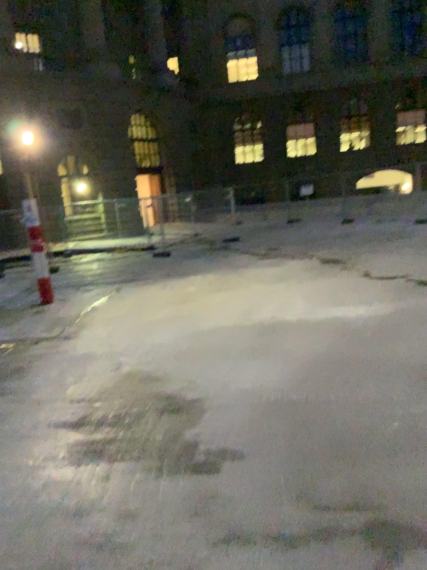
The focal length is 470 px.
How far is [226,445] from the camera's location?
3162 mm

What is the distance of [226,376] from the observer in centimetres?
436

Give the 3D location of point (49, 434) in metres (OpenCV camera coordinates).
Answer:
(-1.24, 1.17, 3.58)

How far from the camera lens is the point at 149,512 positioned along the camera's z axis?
2564 millimetres

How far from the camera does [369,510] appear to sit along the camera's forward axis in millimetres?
2391

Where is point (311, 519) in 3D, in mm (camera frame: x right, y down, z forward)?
(494, 1199, 2371)

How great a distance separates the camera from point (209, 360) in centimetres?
481

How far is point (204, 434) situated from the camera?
3348 millimetres

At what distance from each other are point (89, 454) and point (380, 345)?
3.00 m

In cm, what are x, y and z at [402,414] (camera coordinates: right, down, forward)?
(134, 95, 334)

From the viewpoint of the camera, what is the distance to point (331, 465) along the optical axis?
281 cm

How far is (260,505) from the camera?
2.51 metres

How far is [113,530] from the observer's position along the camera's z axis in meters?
2.44

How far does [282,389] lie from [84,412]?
1648mm

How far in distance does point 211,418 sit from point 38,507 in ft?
4.41

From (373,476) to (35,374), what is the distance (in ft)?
11.5
